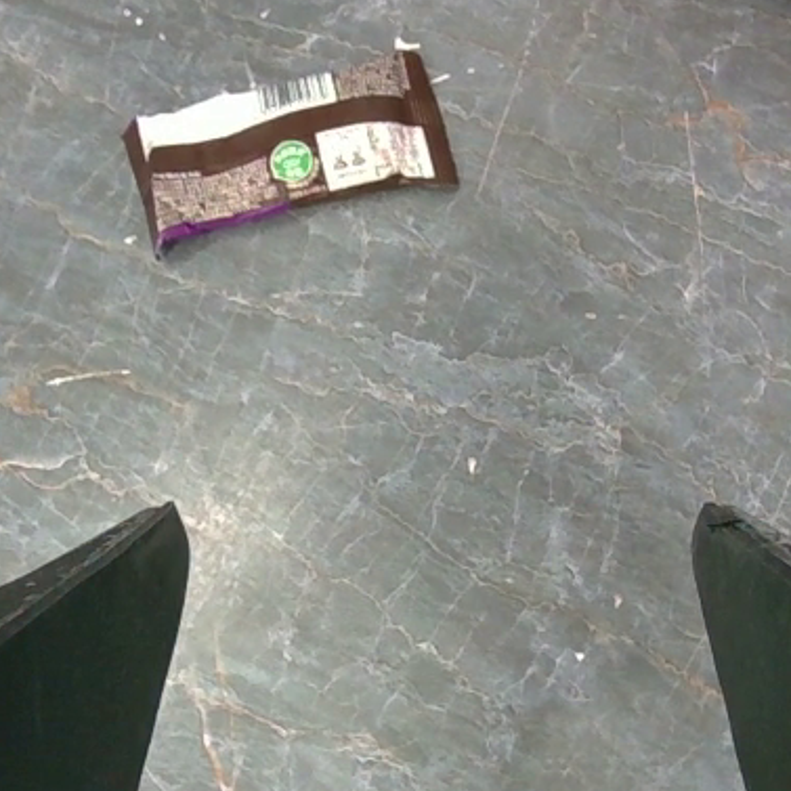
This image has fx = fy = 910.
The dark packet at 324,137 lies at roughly 35 cm from the camera.
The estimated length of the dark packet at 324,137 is 12 cm.
